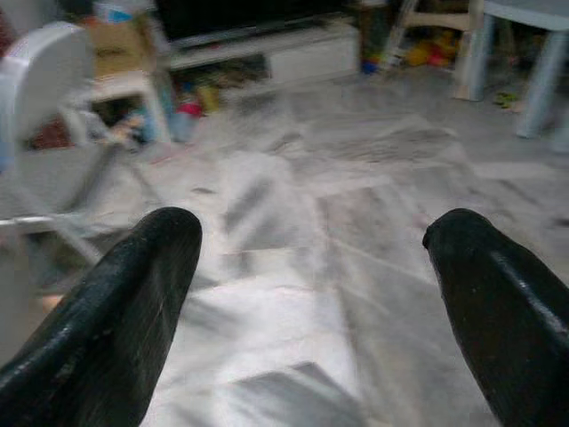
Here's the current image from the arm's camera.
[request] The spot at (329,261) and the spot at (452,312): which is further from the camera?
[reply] the spot at (329,261)
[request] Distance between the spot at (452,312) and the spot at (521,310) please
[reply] 0.027 metres
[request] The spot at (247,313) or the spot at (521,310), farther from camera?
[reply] the spot at (247,313)
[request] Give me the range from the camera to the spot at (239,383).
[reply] 0.859 metres
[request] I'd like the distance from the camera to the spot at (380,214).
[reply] 1.228 metres
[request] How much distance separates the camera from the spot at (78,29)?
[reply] 0.880 metres
